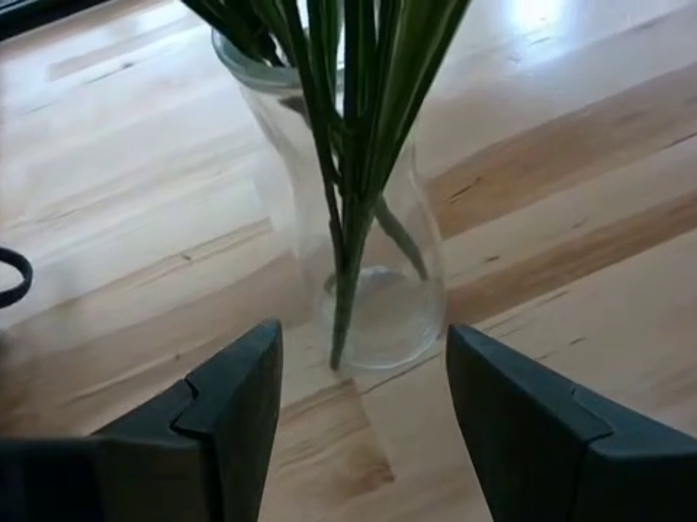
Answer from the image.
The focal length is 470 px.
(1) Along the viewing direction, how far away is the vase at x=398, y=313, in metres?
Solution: Around 0.209 metres
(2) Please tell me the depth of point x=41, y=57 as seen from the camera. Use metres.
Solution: Around 0.375 metres
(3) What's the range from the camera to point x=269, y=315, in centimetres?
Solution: Around 22.0 centimetres
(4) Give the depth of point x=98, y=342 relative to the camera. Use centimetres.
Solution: Around 22.4 centimetres
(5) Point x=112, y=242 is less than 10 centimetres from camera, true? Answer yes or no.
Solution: No
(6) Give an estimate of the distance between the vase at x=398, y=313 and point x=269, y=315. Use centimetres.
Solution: Around 6.0 centimetres
